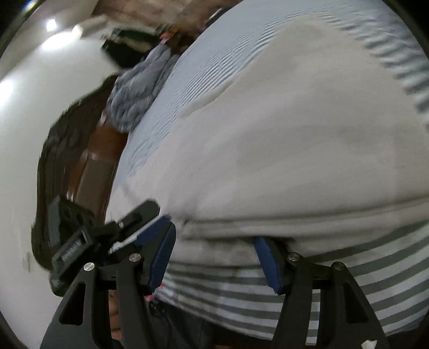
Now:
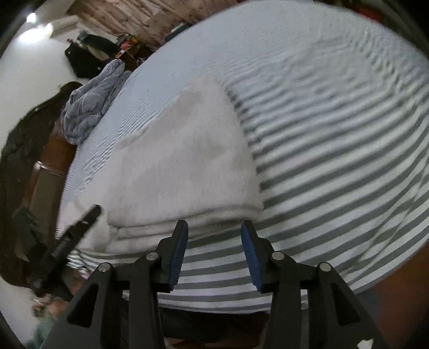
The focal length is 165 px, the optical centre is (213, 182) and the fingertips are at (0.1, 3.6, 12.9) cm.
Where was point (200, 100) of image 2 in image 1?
[314, 36]
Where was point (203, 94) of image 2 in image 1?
[316, 29]
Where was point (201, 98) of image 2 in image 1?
[314, 33]
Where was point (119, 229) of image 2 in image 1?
[187, 225]
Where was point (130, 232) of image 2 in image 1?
[206, 231]
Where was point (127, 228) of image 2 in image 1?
[200, 224]
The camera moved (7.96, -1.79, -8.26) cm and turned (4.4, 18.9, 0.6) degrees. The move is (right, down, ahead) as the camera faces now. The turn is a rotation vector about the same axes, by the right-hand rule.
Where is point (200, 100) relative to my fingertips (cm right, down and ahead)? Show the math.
In image 1: (314, 36)
Lens distortion: too large to triangulate
Depth ~ 21.0 cm
Right of the camera ~ -1.8 cm
Down from the camera ~ -11.4 cm
From the fingertips = (right, down, depth) - fingertips = (-1.8, -11.4, 21.0) - (0.1, 3.6, 12.9) = (-1.9, -15.0, 8.1) cm
Between the fingers? no
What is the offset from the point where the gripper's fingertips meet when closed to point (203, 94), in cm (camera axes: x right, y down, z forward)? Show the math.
In image 1: (316, 29)
Lens distortion: too large to triangulate
Depth ~ 21.3 cm
Right of the camera ~ -1.4 cm
Down from the camera ~ -12.5 cm
From the fingertips = (right, down, depth) - fingertips = (-1.4, -12.5, 21.3) - (0.1, 3.6, 12.9) = (-1.5, -16.1, 8.4) cm
Between the fingers? no
